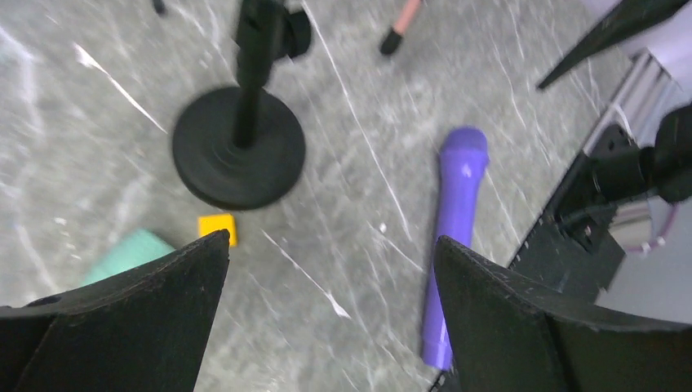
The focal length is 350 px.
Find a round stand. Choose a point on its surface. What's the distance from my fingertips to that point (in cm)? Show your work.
Where the fingertips would meet: pixel (330, 239), depth ≈ 14.9 cm
Round stand: pixel (238, 179), depth ≈ 29.7 cm
Ahead = object depth - fingertip depth = 29.7 - 14.9 = 14.8 cm
Right of the fingertips ≈ -8.4 cm
Down from the fingertips ≈ -3.3 cm
Total distance = sqrt(ahead^2 + right^2 + down^2) = sqrt(14.8^2 + (-8.4)^2 + (-3.3)^2) = 17.3 cm
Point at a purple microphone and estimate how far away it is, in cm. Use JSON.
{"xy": [464, 158], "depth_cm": 34.7}
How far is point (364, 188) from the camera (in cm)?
34.9
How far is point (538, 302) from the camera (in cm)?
7.8
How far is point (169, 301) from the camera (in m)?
0.098
